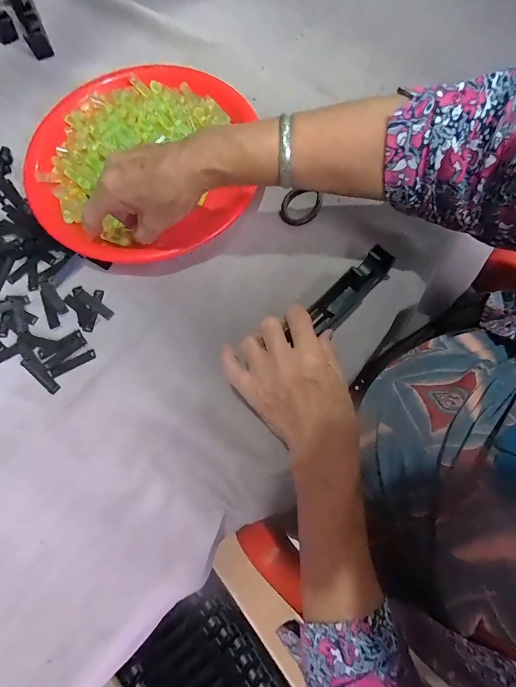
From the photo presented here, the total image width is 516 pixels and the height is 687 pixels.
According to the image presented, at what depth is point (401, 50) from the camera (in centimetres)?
45.1

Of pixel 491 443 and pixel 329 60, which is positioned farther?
pixel 329 60

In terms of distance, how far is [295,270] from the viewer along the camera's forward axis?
353 mm

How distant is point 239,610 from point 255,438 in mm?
443

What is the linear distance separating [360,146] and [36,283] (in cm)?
34.0

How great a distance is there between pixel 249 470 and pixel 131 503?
0.109 m

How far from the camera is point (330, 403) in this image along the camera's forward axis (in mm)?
252

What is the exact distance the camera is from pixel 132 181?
27.4 centimetres

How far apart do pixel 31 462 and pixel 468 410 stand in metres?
0.381

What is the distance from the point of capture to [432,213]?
0.277 meters

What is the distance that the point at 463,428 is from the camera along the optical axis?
26.7 cm

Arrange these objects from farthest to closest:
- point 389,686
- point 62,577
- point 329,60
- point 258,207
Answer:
point 329,60 > point 258,207 > point 62,577 > point 389,686

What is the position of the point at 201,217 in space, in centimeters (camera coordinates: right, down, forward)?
(-6.2, -14.0, 36.7)

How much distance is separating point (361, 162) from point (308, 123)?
5.1cm

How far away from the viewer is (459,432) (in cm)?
26.8

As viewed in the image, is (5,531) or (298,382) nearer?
(298,382)

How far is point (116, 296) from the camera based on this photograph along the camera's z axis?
0.346 m

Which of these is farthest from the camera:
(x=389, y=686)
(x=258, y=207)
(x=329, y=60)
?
(x=329, y=60)

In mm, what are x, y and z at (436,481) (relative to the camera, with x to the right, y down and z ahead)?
(143, 111, 266)

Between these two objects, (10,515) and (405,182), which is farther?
(10,515)

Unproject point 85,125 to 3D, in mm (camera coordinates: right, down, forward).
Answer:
(-197, -248, 377)

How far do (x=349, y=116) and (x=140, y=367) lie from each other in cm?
27.4

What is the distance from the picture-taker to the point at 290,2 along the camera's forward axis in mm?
449
